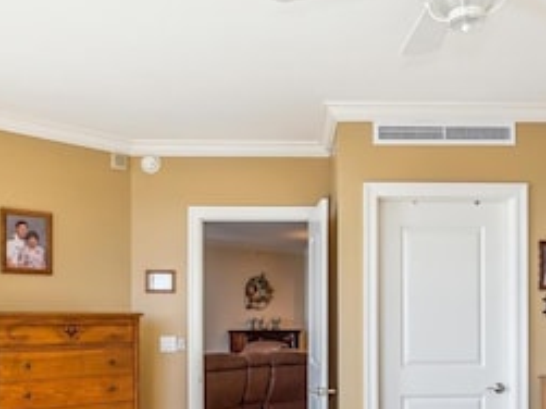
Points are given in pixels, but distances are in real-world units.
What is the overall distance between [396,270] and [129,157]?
2.08 meters

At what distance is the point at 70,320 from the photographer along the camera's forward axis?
3.91m

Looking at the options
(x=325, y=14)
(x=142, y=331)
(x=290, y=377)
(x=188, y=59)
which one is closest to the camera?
(x=325, y=14)

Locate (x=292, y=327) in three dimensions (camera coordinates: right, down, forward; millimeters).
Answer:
(303, 1833, 10149)

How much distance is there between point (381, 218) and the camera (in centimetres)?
398

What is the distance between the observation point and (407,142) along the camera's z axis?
3.99m

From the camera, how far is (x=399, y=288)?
12.9 ft

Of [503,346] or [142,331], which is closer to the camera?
[503,346]

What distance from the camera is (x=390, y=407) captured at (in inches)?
151

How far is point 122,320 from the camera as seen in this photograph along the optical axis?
4.14m

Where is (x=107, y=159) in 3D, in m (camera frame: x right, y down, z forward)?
(-1.09, -0.28, 4.84)

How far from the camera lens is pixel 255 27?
117 inches

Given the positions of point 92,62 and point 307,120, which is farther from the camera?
point 307,120

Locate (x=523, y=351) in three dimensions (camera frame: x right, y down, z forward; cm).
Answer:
(142, 83, 376)

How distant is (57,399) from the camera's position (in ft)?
12.6

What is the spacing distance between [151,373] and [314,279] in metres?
1.33

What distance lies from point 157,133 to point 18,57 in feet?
4.59

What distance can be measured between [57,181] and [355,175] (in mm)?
1930

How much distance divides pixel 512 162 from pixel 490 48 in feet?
3.36

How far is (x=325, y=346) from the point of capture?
159 inches

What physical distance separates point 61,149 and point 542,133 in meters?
2.96

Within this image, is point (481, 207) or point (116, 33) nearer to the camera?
point (116, 33)

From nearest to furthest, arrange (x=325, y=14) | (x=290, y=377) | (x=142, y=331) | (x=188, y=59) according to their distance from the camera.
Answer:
(x=325, y=14) < (x=188, y=59) < (x=142, y=331) < (x=290, y=377)
